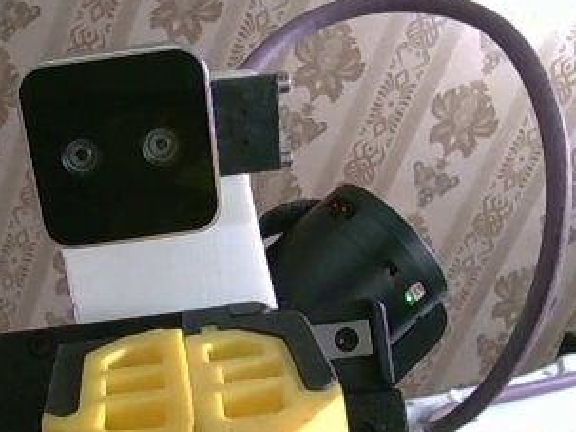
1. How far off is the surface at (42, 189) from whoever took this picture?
161 millimetres
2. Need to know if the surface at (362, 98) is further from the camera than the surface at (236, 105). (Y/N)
Y
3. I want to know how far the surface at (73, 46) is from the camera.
676 millimetres
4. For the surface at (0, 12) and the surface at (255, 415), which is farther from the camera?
the surface at (0, 12)
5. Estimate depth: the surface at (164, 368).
131 millimetres
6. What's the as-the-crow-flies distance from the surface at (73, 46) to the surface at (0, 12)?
70 millimetres
